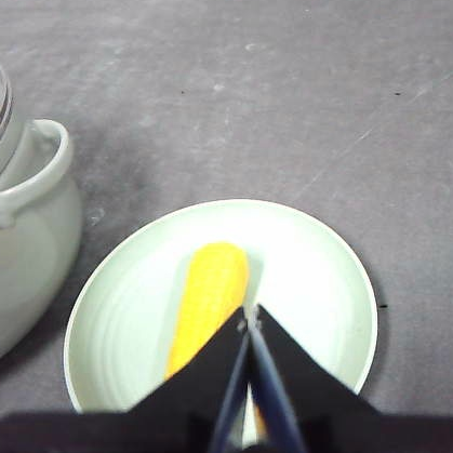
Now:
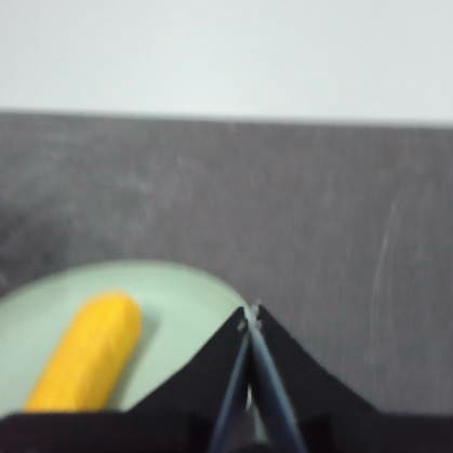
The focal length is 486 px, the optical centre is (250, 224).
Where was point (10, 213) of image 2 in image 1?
[88, 129]
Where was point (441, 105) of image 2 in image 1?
out of view
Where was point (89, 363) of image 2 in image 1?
[212, 325]
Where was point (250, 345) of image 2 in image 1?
on the gripper
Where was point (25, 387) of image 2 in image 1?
[151, 333]
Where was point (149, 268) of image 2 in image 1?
[245, 203]
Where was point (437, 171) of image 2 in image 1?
out of view
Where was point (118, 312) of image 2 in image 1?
[227, 266]
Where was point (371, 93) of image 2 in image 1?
out of view
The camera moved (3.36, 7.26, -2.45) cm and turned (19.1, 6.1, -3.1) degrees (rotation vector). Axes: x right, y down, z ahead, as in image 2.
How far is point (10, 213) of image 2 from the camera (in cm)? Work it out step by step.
Match in image 1: (88, 129)
Lens distortion: small
With the camera's turn undone = (88, 129) rotated by (-19.1, -6.1, 3.1) degrees = (31, 282)
Shift in y = 282 - 213 = 69 px
Pixels from centre = 282 - 224 = 58 px
Depth = (focal length × move down - pixels from centre × move ahead) / shift = (486 × 7.26 - 58 × (-2.45)) / 69 = (3528.36 - (-142.1)) / 69 = 3670.46 / 69 = 53.2 cm
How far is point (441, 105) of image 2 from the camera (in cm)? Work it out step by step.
Match in image 1: out of view, so can't triangulate
Depth ≈ 74.1 cm
